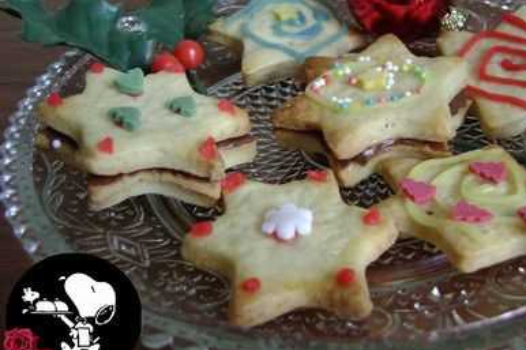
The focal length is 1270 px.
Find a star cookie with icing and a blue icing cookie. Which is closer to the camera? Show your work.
Star cookie with icing: pixel (146, 136), depth ≈ 45.9 cm
Blue icing cookie: pixel (286, 23), depth ≈ 53.7 cm
Depths: 45.9 < 53.7
Closer: star cookie with icing
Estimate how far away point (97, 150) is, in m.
0.453
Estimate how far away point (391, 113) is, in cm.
47.6
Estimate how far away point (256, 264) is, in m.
0.416
